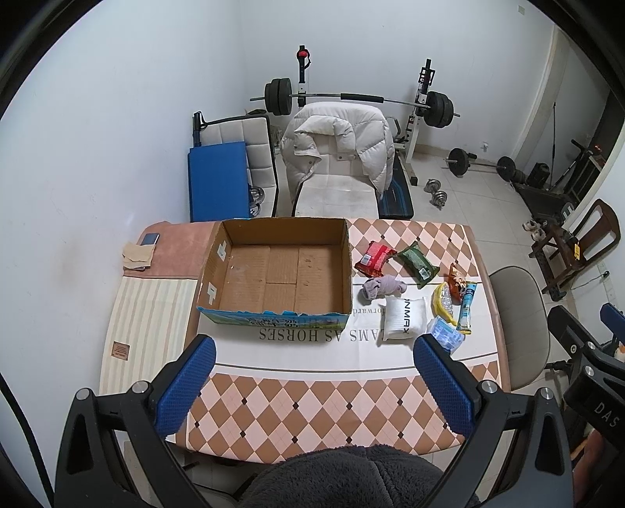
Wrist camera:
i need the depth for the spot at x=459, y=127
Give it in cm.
It's roughly 186.3 cm from the lens.
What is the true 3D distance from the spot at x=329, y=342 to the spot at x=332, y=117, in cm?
Roughly 105.1 cm.
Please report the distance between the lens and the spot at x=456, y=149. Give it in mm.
It's about 1878 mm away.
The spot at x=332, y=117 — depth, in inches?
41.0 in or so.
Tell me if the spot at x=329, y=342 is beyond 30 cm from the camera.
yes
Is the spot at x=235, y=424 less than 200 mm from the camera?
no
